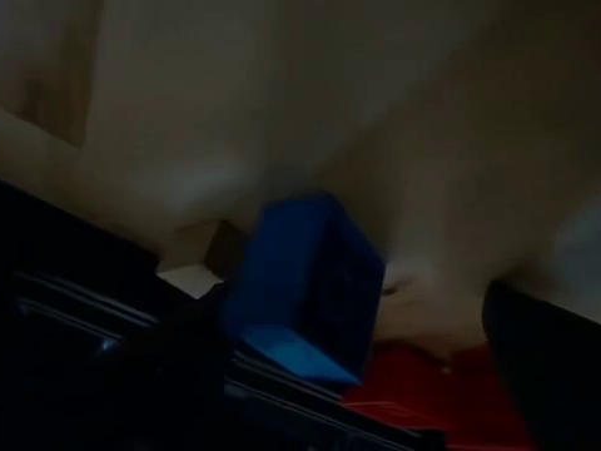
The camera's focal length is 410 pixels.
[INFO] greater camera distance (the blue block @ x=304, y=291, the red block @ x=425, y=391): the red block
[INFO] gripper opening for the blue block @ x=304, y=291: 3.4 centimeters
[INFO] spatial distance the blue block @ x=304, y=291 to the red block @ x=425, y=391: 7.9 centimeters
